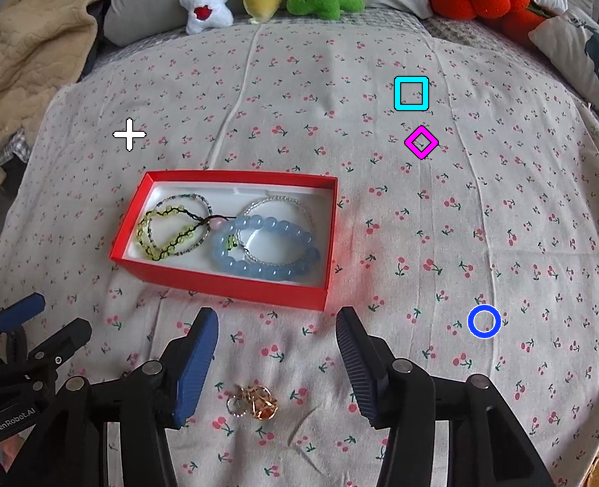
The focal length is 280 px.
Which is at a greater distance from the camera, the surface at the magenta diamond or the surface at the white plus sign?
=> The surface at the white plus sign is more distant.
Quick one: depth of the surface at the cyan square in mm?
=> Depth: 319 mm.
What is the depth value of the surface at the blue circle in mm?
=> About 193 mm.
